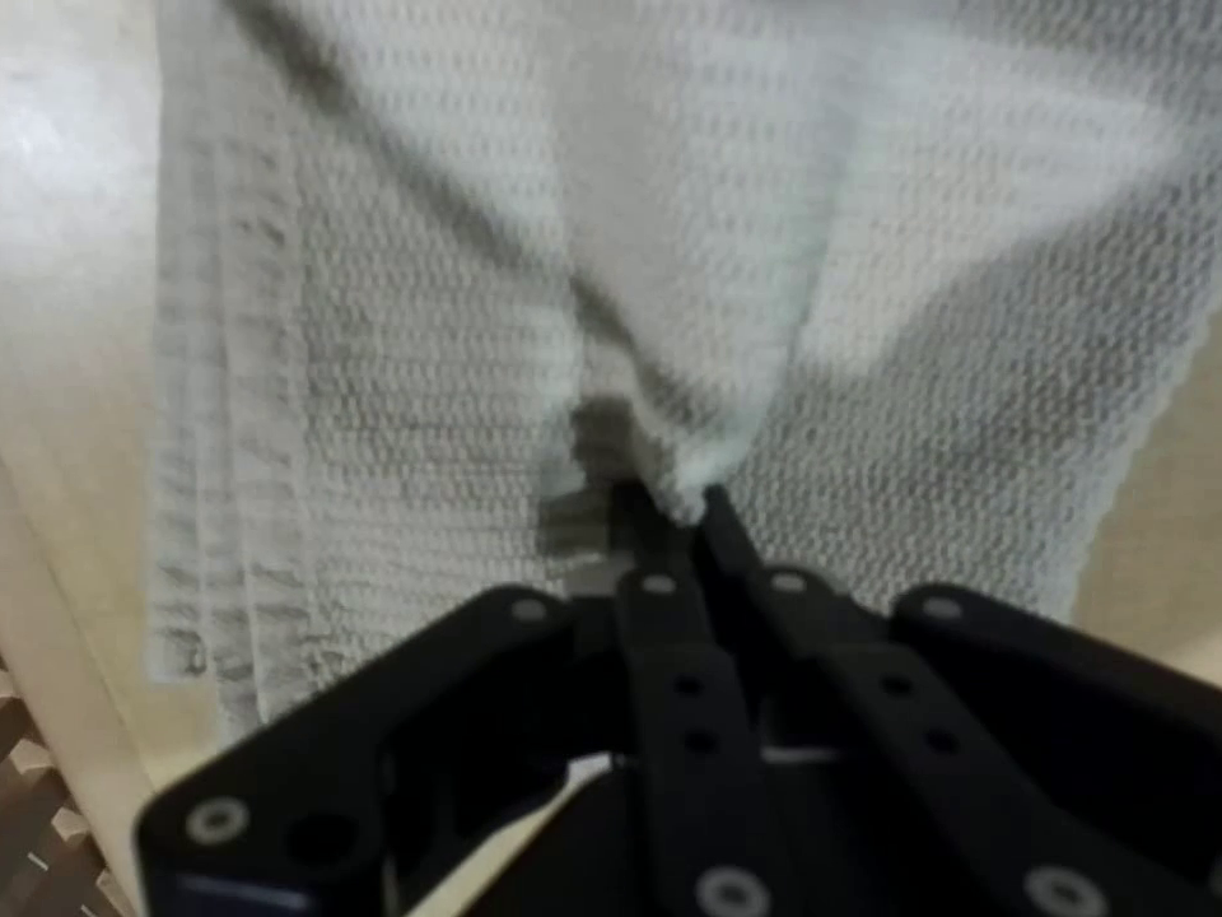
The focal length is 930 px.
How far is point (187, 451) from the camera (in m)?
0.166
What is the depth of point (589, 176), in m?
0.146
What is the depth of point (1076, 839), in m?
0.074
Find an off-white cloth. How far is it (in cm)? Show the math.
Location: (798, 250)
Edge pixels: (155, 368), (1184, 368)
Apparent size = 1184 − 155 = 1029 px
Real size ≈ 17.8 cm
Distance from the camera = focal length × real size / apparent size = 930 × 17.8 / 1029 = 16.1 cm
